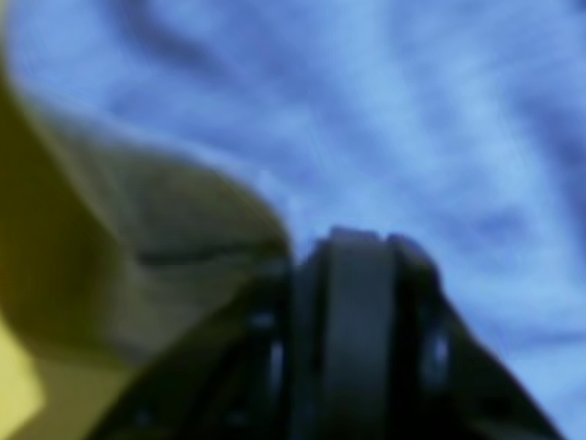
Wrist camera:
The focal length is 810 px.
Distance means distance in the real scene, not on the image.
What is the Euclidean distance between point (x=512, y=415) and point (x=280, y=114)? No need to be exact. Tell me briefly.
That's roughly 12cm.
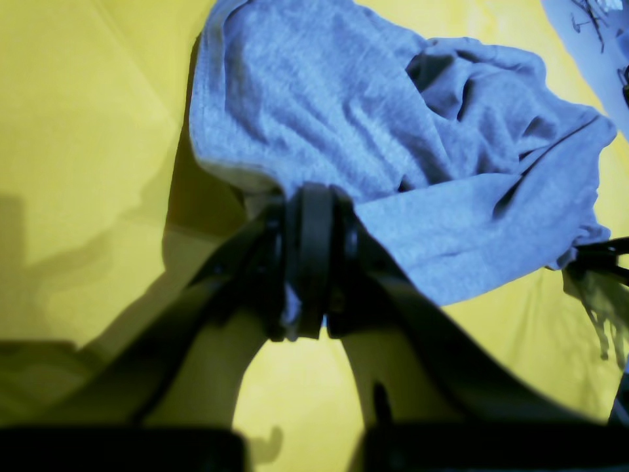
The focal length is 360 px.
What is the Euclidean distance between point (x=145, y=237) and point (x=615, y=23)? No need to be exact. Tell me briefly.
That's roughly 124cm.
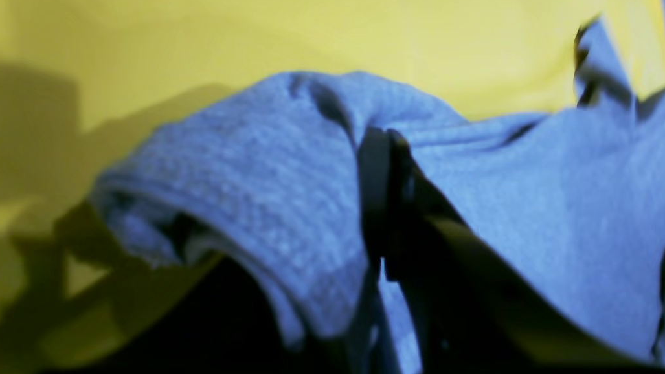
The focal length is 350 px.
What is the Euclidean distance between point (x=48, y=129) and point (x=320, y=48)? No need to be exact. Tell me briefly.
That's roughly 13cm.
